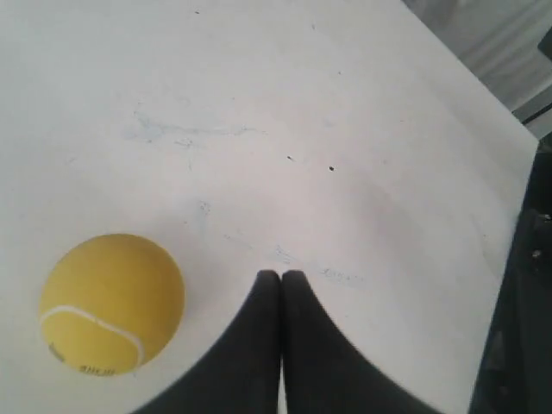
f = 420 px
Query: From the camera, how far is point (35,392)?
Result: I'd say 18.0 cm.
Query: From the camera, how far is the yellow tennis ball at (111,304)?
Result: I'd say 15.7 cm.
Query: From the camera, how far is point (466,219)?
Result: I'd say 40.5 cm.
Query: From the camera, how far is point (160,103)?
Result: I'd say 30.9 cm.
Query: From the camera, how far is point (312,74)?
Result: I'd say 42.9 cm.
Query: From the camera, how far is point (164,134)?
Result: I'd say 29.3 cm.
